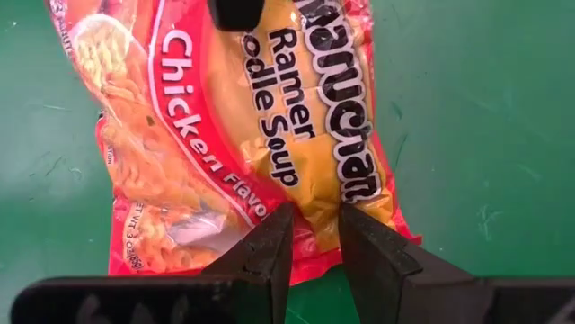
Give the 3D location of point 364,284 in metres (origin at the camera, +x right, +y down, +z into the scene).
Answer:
(0.020, 0.033, 0.080)

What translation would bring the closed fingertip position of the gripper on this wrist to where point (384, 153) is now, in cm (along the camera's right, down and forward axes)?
(2.9, -2.4, 1.2)

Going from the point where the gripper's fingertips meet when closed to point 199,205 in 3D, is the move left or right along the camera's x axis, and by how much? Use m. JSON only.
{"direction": "left", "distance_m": 0.044}

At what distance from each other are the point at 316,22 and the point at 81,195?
133 millimetres

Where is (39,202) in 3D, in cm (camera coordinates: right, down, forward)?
(-12.4, 1.9, 14.2)

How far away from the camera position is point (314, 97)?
0.095 m

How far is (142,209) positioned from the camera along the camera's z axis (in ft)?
0.370

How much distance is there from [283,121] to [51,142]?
0.134 meters

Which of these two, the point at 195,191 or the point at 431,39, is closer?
the point at 195,191

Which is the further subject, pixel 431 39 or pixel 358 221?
pixel 431 39

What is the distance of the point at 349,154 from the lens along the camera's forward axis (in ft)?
0.323

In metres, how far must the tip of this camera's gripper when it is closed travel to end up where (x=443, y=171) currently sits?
0.054

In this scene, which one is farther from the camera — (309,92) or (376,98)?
(376,98)

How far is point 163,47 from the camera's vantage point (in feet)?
0.322

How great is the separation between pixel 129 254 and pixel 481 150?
0.474 ft

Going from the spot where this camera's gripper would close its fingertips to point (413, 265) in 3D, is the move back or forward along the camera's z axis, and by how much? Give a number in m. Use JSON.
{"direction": "back", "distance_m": 0.048}

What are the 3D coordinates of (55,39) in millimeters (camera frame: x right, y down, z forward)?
(-143, -77, 176)

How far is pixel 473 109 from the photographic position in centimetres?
12.0

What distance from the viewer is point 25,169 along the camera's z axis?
0.149 metres

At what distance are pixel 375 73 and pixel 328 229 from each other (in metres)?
0.075

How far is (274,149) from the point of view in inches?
3.99

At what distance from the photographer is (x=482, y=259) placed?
0.104m

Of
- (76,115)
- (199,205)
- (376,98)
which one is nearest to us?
(199,205)

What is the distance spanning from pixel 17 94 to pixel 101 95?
4.25 inches

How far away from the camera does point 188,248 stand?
108 mm

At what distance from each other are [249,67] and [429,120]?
7.8 cm

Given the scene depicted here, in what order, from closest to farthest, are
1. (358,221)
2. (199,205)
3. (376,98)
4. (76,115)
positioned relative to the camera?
(358,221)
(199,205)
(376,98)
(76,115)
